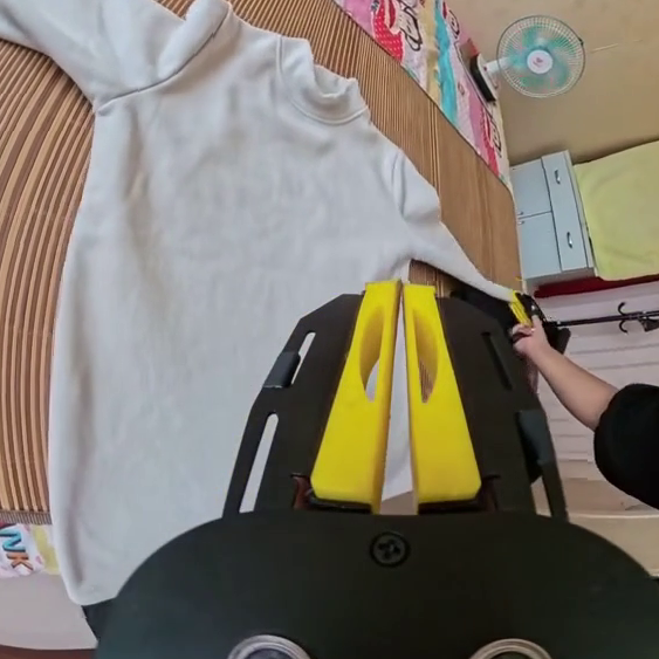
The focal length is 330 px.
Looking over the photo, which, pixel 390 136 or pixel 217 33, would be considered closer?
pixel 217 33

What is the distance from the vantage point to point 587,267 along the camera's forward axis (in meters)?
1.786

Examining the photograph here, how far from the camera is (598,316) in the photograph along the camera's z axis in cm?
200.5

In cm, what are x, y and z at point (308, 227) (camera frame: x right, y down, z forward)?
(-3.3, -14.2, 45.3)

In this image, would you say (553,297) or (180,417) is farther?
(553,297)

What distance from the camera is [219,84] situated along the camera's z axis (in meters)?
0.345

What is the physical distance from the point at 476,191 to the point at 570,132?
1751 mm

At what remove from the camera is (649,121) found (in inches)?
50.48

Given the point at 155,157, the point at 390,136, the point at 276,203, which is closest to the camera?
the point at 155,157

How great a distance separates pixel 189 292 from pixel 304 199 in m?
0.217

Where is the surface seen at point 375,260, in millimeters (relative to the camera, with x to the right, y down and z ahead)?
(74, -114, 534)

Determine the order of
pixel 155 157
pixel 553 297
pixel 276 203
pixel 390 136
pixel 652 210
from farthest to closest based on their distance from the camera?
pixel 553 297 → pixel 652 210 → pixel 390 136 → pixel 276 203 → pixel 155 157

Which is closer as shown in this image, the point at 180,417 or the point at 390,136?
the point at 180,417

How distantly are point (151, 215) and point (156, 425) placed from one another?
0.200m

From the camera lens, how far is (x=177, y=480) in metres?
0.302

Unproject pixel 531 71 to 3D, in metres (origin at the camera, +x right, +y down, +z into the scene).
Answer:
(0.863, -1.174, 0.996)

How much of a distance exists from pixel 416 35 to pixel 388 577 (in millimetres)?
1232

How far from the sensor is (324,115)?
470mm

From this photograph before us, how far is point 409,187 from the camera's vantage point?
59.3cm

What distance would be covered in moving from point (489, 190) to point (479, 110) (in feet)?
1.420

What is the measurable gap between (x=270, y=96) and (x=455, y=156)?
0.693 meters

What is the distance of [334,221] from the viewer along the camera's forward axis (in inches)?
19.14

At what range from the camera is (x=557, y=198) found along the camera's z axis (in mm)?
1919
